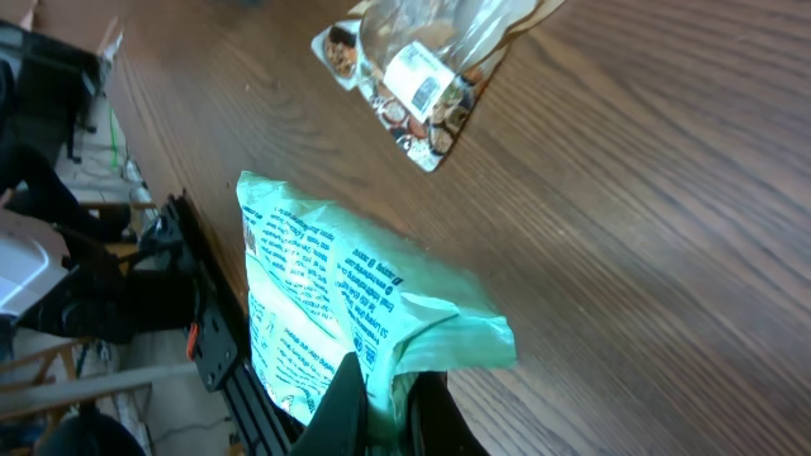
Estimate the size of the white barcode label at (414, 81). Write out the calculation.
True size ≈ 3.8 cm
Opposite edges: (399, 99), (437, 58)
Apparent size = sqrt((437 - 399)^2 + (99 - 58)^2) = 56 px
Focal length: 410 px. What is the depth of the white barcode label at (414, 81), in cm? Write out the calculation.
Distance = focal length * true size / apparent size = 410 * 3.8 / 56 = 27.8 cm
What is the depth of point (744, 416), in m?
0.190
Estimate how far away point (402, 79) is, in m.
0.295
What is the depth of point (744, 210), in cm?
19.8
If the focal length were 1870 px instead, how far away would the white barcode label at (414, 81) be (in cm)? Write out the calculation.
Distance = focal length * true size / apparent size = 1870 * 3.8 / 56 = 126.9 cm
